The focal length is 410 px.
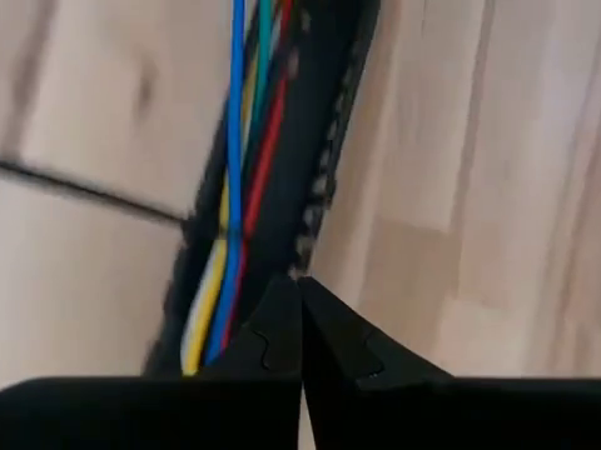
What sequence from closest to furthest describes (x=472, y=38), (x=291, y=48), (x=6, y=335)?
(x=6, y=335)
(x=291, y=48)
(x=472, y=38)

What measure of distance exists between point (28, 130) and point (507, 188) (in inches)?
10.02

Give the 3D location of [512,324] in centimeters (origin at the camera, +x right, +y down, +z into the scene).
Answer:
(11.7, 5.5, 23.4)

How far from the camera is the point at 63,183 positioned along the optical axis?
185 mm

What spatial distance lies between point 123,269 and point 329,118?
13.1 centimetres

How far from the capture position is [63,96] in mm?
187

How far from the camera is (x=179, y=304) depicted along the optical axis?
19.4cm

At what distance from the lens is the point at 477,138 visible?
0.778 feet

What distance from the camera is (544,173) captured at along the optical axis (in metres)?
0.245

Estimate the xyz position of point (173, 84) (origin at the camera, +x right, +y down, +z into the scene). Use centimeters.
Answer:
(-6.4, -7.1, 20.0)

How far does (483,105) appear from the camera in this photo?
0.239 metres

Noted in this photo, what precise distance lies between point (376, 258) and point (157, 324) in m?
0.117

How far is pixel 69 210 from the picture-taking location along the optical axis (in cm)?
18.5

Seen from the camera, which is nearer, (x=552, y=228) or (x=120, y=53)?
(x=120, y=53)

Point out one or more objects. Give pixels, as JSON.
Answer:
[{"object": "wires", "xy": [236, 188]}]

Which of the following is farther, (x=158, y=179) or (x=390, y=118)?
(x=390, y=118)

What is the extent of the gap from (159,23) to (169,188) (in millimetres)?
85

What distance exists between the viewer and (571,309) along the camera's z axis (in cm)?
24.4
